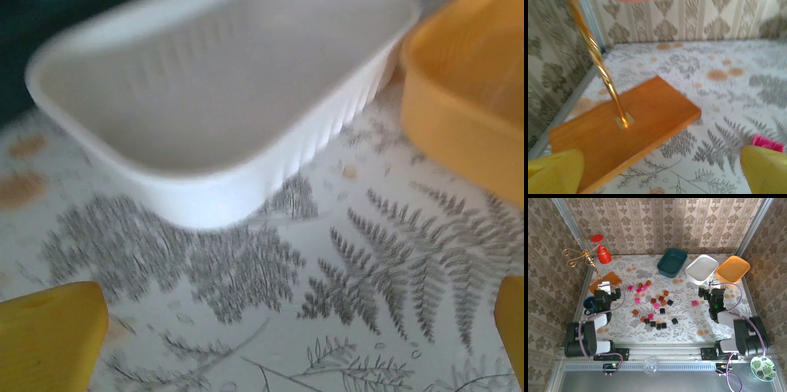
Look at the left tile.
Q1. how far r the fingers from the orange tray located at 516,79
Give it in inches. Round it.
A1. about 12 in

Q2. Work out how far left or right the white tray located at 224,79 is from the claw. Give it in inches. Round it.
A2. left by 2 in

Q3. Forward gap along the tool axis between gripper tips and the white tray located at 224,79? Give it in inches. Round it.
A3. about 9 in

